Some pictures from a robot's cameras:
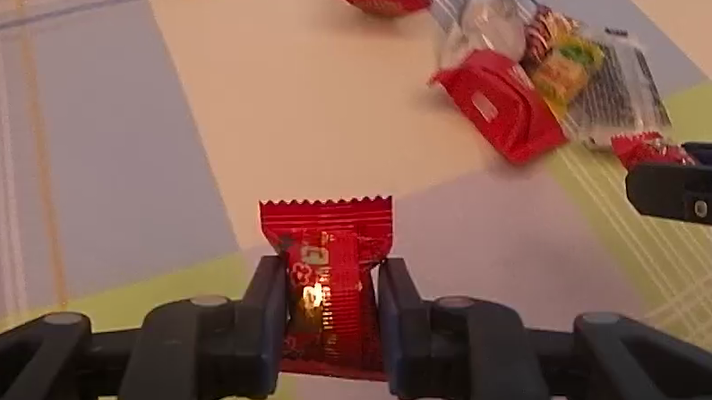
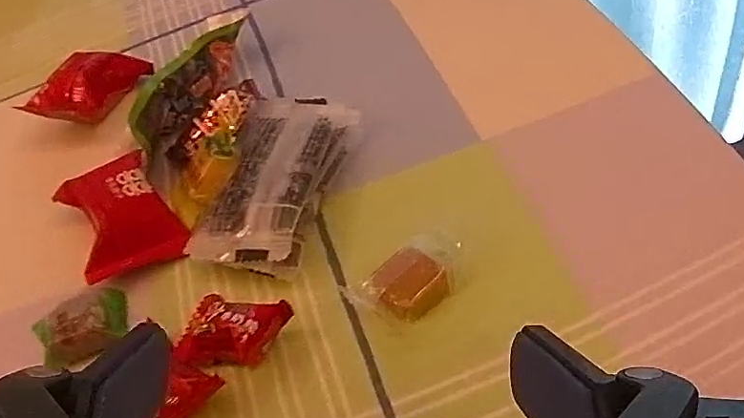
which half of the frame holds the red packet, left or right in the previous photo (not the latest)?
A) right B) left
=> A) right
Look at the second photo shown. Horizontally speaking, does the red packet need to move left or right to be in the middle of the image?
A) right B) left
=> A) right
